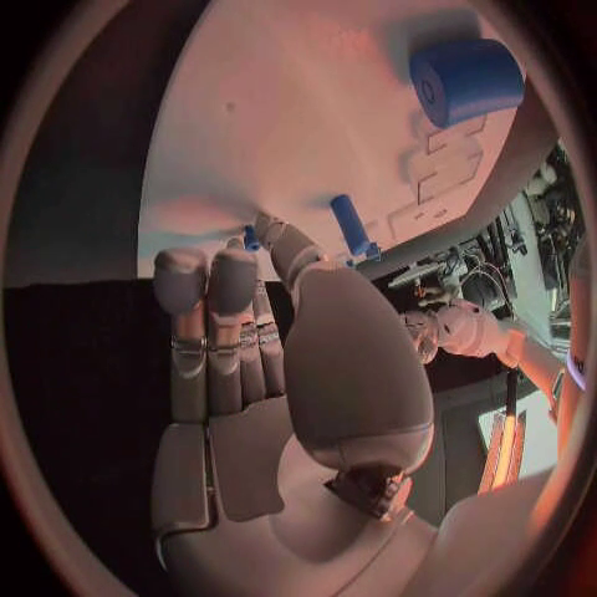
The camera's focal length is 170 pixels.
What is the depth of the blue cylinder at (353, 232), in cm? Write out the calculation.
Actual span ≈ 3.9 cm
Opposite edges: (338, 197), (362, 253)
Span in pixels = √((362 - 338)² + (253 - 197)²) = 61 px
Depth = focal length · actual span / span in pixels = 170 · 3.9 / 61 = 10.9 cm
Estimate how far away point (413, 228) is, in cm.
22.8
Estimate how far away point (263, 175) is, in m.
0.093
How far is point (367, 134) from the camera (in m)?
0.079
